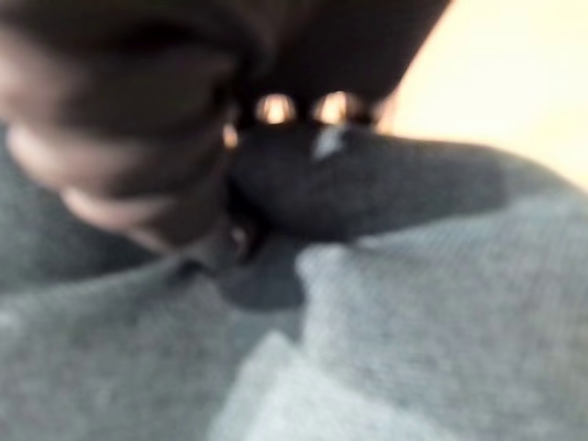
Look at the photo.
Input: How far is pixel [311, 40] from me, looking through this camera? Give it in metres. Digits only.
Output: 0.072
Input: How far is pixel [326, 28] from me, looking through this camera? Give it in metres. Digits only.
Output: 0.069
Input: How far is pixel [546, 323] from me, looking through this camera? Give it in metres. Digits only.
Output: 0.071
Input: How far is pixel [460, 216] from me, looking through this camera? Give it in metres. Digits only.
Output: 0.087
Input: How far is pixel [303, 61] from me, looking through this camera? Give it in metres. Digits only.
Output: 0.078
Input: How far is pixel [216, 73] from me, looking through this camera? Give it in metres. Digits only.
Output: 0.051
